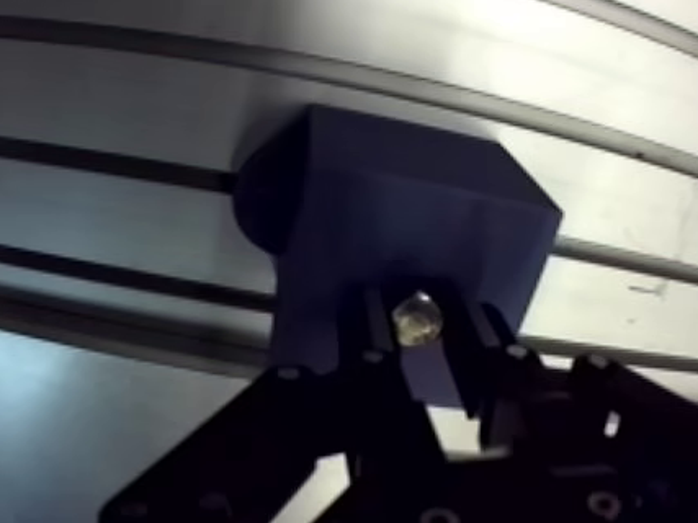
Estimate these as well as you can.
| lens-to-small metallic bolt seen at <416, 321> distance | 6.9 inches |
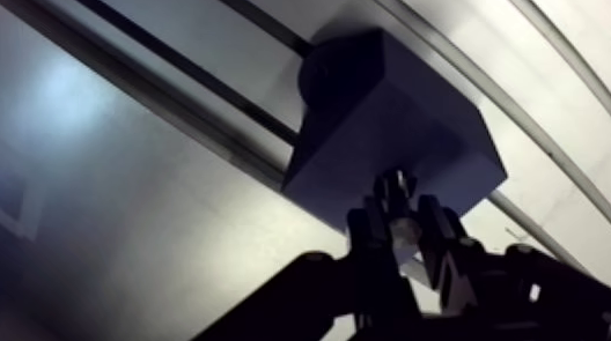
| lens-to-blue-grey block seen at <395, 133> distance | 7.1 inches |
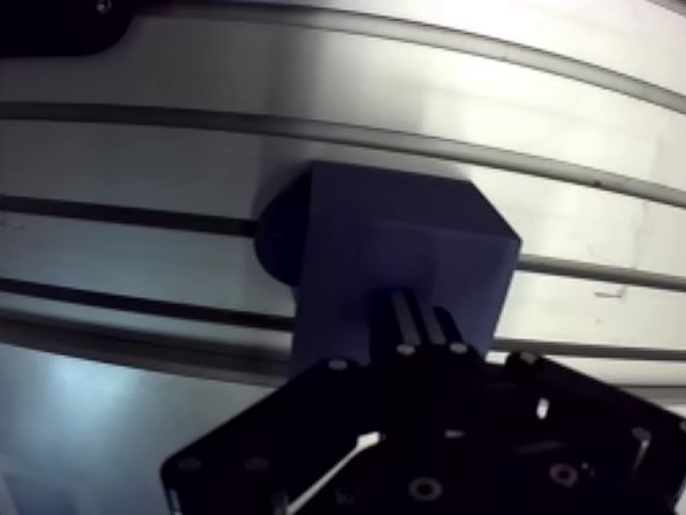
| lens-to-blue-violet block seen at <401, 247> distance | 6.7 inches |
